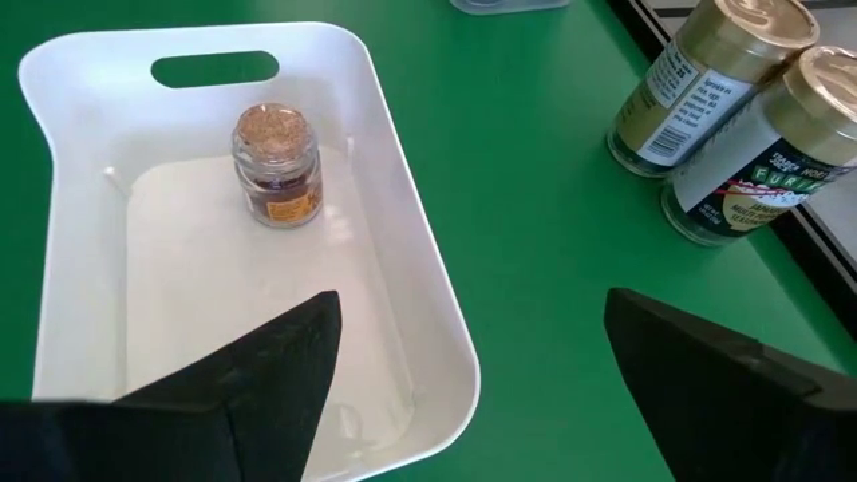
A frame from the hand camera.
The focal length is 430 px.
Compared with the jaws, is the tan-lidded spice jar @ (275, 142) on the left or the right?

In the photo, the tan-lidded spice jar @ (275, 142) is found to the left of the gripper.

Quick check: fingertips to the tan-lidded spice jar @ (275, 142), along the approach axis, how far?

Along the tool axis, the tan-lidded spice jar @ (275, 142) sits beyond the tool tip by 102 mm.

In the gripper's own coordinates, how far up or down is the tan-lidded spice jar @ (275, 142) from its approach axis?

The TCP, moving up or down in gripper coordinates to center on the tan-lidded spice jar @ (275, 142), needs to go 27 mm up.

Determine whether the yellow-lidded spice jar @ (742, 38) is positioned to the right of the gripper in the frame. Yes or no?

Yes.

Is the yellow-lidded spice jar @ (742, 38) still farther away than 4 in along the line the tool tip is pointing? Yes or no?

Yes.

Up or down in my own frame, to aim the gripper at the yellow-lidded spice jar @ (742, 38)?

In the gripper's own frame, pointing straight at the yellow-lidded spice jar @ (742, 38) requires the gripper to move up.

